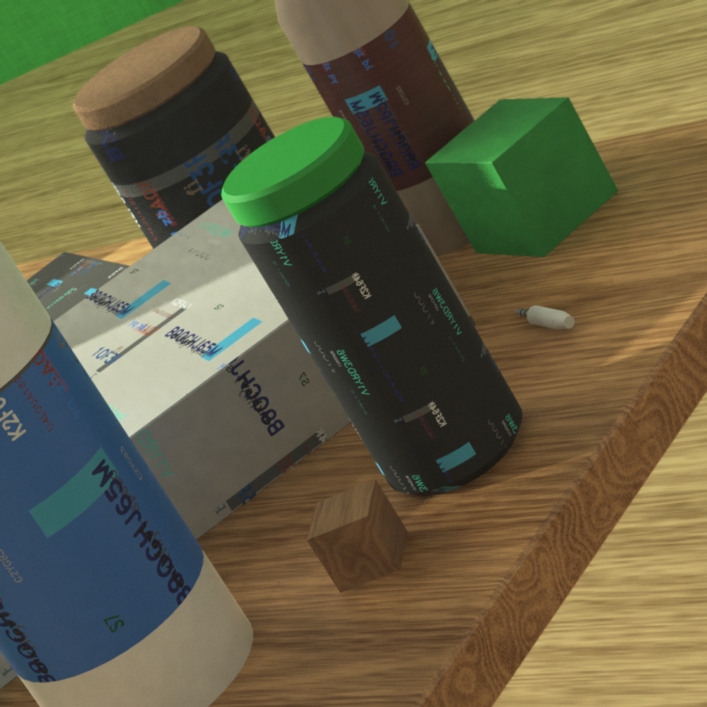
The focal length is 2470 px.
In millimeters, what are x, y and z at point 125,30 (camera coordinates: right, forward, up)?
(-463, 5008, 655)

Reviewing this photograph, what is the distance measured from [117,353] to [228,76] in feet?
0.673

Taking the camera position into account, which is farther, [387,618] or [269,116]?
[269,116]

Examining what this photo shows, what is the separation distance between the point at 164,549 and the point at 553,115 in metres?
0.324

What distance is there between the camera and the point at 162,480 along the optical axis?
3.534ft

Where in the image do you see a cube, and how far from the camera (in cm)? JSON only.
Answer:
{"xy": [358, 536], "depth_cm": 96.8}

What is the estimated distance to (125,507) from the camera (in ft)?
3.070

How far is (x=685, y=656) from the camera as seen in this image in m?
2.124

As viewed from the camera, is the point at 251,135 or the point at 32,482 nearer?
the point at 32,482

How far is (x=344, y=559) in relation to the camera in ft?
3.195

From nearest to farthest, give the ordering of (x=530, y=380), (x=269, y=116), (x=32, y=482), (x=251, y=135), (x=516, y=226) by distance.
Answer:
(x=32, y=482)
(x=530, y=380)
(x=516, y=226)
(x=251, y=135)
(x=269, y=116)

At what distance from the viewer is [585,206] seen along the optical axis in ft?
3.835

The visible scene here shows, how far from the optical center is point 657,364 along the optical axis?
1.011 meters

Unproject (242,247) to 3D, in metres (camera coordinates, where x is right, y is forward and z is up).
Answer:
(-0.054, 1.199, 0.052)

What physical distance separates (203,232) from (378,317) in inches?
11.64

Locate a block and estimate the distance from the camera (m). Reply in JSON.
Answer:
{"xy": [522, 177], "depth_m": 1.148}

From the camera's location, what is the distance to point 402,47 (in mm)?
1182

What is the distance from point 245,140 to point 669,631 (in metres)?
0.997

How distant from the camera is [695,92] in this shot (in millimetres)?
3188
